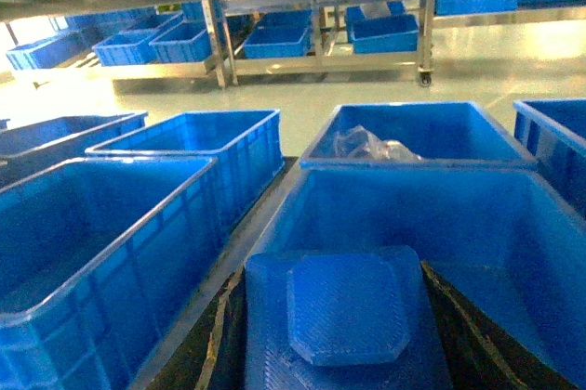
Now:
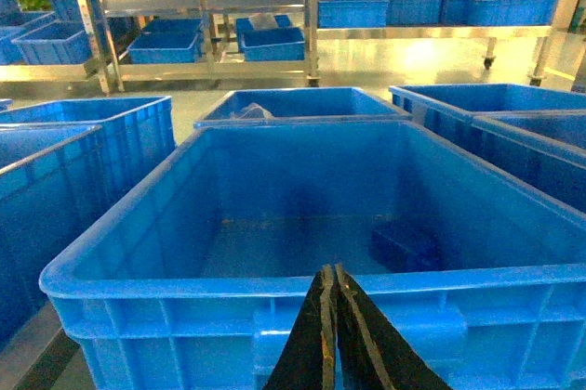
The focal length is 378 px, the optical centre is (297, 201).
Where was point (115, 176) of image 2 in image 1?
[227, 198]
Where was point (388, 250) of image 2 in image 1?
hidden
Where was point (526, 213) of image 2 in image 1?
out of view
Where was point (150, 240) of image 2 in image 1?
hidden
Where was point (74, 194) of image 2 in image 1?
[193, 228]
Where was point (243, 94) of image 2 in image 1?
[349, 108]
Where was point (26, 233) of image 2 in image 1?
[155, 273]
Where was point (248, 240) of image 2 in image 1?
hidden
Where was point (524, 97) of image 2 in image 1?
out of view
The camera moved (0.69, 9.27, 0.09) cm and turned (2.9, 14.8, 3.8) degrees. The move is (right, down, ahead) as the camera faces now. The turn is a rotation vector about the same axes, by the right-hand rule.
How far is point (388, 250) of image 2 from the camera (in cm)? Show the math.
Match in image 1: hidden, so can't triangulate
Estimated depth ≈ 45.4 cm
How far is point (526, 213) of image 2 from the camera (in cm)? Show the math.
Match in image 1: out of view, so can't triangulate
Estimated depth ≈ 27.9 cm
